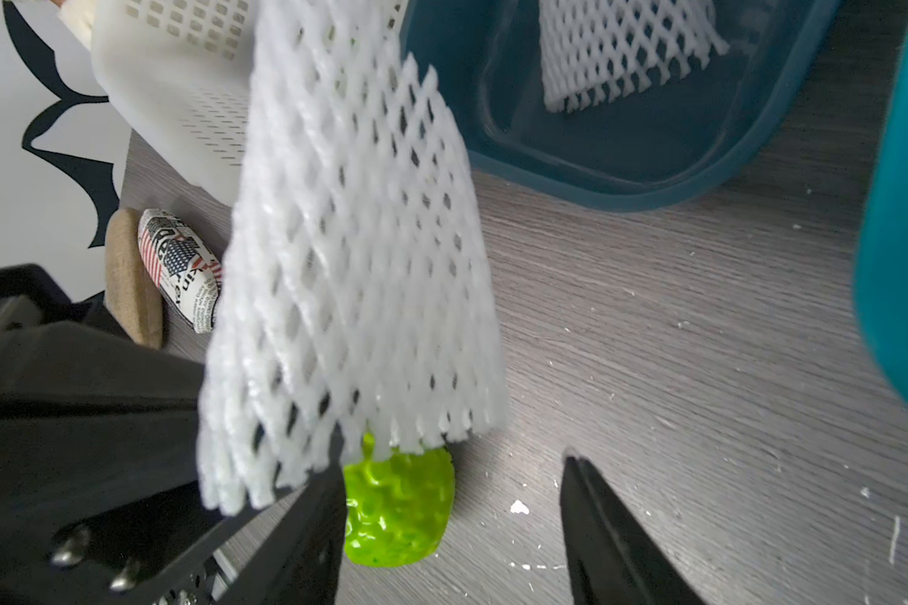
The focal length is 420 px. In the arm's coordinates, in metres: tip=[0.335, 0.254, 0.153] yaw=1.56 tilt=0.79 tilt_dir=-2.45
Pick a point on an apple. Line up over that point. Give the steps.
Apple: pixel (398, 509)
Where the gripper would land: (615, 377)
Error right in the picture ≈ -0.089 m
Error up in the picture ≈ -0.059 m
Picture right, in the arm's axes = (cos(yaw), sin(yaw)) = (cos(1.56), sin(1.56)) = (0.011, 1.000)
Picture up, in the arm's axes = (-sin(yaw), cos(yaw)) = (-1.000, 0.011)
Move = error right * picture right + error up * picture up = -0.089 * (0.011, 1.000) + (-0.059) * (-1.000, 0.011) = (0.058, -0.090) m
Goal = tip + move = (0.335, 0.254) + (0.058, -0.090) = (0.393, 0.164) m
Distance to move = sqrt(0.058^2 + (-0.090)^2) = 0.107 m
Lined up to begin with (within 0.02 m)? 0.107 >= 0.02, so no
